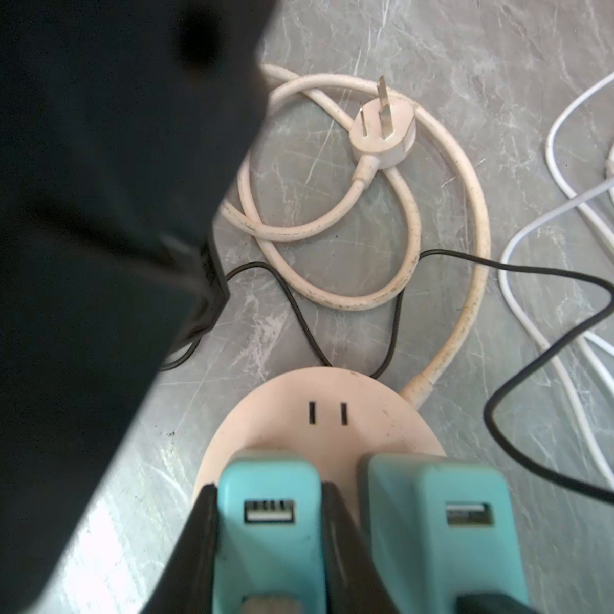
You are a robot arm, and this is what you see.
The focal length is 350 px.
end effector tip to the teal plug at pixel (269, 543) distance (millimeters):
18
